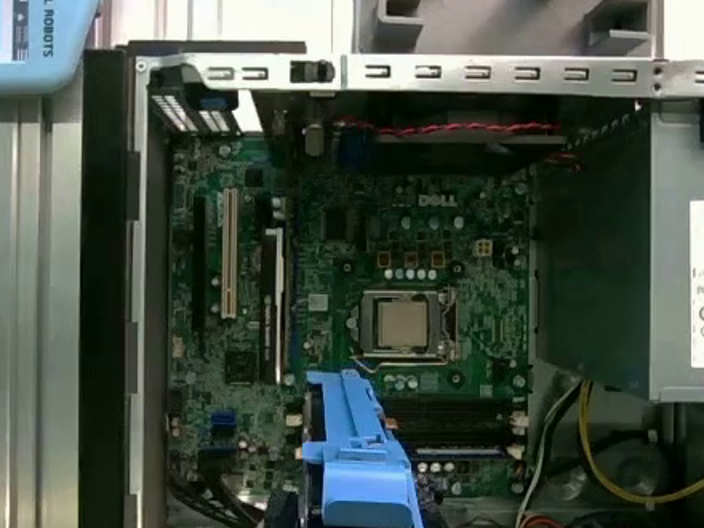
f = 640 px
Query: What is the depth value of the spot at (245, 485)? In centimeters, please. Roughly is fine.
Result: 42
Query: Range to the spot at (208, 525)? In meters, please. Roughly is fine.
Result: 0.42
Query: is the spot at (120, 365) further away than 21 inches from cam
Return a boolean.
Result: False
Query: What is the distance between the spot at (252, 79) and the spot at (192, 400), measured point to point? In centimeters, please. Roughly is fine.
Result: 24
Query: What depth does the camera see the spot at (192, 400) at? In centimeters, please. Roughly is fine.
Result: 42
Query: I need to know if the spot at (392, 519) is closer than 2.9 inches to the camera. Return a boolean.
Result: False
